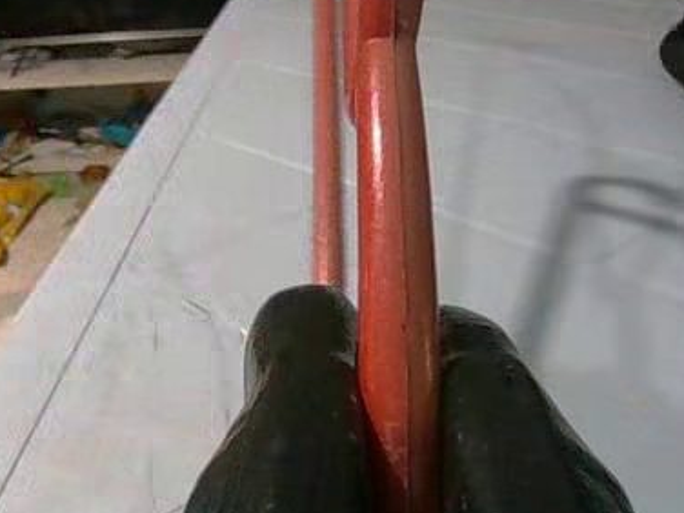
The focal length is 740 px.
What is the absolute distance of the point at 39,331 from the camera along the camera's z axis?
266 mm

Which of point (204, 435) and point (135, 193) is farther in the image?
point (135, 193)

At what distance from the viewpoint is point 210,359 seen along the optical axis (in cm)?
25.0

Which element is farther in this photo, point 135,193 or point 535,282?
point 135,193

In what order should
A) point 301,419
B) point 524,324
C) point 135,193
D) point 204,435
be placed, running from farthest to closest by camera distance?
1. point 135,193
2. point 524,324
3. point 204,435
4. point 301,419

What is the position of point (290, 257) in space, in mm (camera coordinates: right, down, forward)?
(-21, 0, 307)

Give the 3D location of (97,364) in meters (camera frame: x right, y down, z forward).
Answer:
(-0.083, 0.037, 0.248)

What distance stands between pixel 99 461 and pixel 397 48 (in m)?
0.168

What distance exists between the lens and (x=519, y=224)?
1.050ft

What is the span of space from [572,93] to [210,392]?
325 mm

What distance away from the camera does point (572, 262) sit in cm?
29.2

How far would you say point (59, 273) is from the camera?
30.1cm

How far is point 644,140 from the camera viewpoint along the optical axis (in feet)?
1.288

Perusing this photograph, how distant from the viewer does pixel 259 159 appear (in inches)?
15.57

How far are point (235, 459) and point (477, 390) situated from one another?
23mm

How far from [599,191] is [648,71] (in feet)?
0.627

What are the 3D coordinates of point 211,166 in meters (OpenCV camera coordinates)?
(-0.067, -0.047, 0.388)

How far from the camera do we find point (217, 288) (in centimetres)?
28.9

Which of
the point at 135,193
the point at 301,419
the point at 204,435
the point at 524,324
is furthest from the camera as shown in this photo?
the point at 135,193

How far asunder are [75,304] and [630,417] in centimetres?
19.9

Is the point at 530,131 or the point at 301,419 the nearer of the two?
the point at 301,419

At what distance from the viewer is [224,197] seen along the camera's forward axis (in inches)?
14.10
